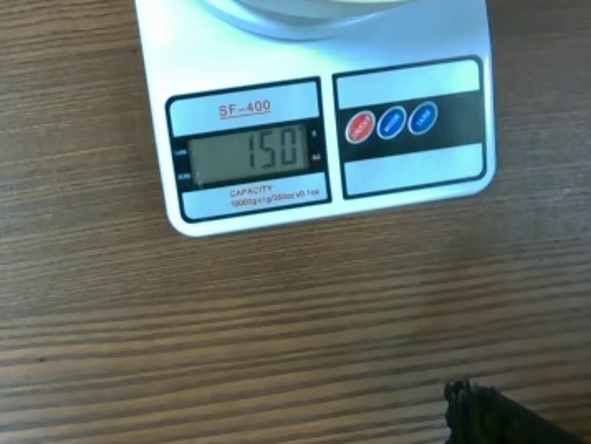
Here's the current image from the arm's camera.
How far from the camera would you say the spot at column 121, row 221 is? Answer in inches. 9.6 in.
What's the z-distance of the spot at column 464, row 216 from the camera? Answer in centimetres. 28.0 cm.
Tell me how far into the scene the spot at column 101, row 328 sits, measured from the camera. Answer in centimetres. 24.5 cm.
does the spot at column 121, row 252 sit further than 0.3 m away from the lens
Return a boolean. False
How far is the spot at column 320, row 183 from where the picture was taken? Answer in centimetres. 24.5 cm.
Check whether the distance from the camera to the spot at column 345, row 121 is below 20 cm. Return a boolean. False
